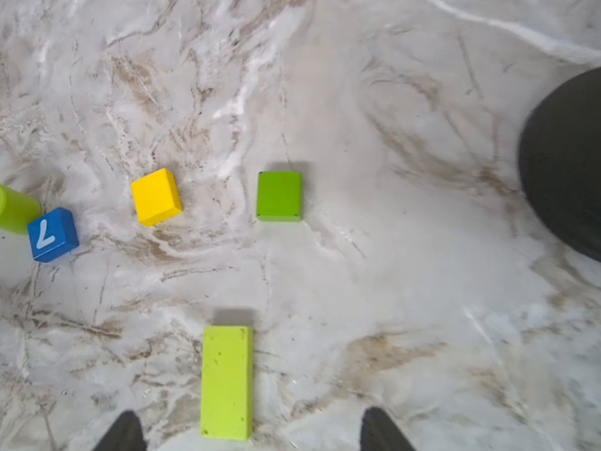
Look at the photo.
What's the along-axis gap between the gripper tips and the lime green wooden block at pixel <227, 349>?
4.9 inches
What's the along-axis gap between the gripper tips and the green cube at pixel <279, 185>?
7.2 inches
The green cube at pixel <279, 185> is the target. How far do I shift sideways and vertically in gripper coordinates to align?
right: 0.8 inches and down: 1.0 inches
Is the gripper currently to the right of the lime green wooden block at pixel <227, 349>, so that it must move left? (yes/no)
yes
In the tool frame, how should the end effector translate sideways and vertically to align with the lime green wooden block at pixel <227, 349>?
left: 0.5 inches and down: 4.0 inches
